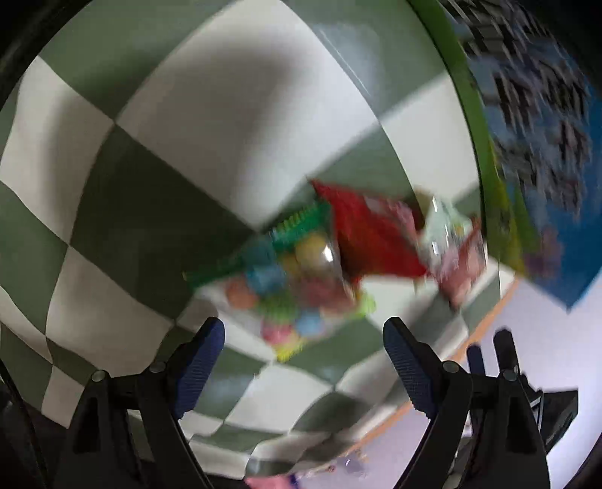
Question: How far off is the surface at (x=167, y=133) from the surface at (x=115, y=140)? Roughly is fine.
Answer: about 1 in

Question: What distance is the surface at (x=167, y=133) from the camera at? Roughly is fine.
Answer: about 3 in

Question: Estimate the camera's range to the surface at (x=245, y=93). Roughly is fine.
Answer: about 3 in

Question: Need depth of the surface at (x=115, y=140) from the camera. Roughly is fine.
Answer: about 3 in

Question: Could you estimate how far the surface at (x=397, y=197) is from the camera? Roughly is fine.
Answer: about 5 in

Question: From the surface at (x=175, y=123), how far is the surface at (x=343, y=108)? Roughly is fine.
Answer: about 3 in

